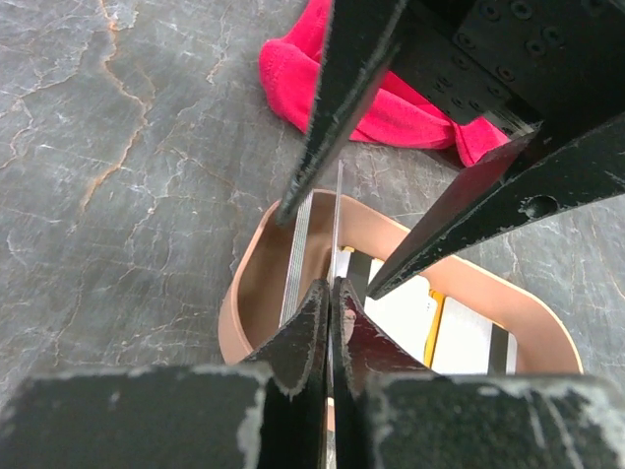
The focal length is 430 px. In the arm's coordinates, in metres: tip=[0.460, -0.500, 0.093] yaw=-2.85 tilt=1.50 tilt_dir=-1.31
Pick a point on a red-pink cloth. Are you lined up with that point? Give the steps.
Red-pink cloth: at (404, 123)
Spot straight below the gripper: (274, 355)
Error right in the image ≈ 0.071 m
Error up in the image ≈ 0.163 m
Image right, in the arm's axes = (cos(yaw), sin(yaw)) = (cos(-2.85), sin(-2.85)) = (-0.958, -0.287)
Image up, in the arm's axes = (-sin(yaw), cos(yaw)) = (0.287, -0.958)
Move = error right × image right + error up × image up = 0.071 × (-0.958, -0.287) + 0.163 × (0.287, -0.958) = (-0.021, -0.177) m
Goal = tip + move = (0.460, -0.500) + (-0.021, -0.177) = (0.439, -0.677) m
Length of the move = √((-0.021)² + (-0.177)²) = 0.178 m
Lined up (within 0.02 m)? 0.178 ≥ 0.02, so no
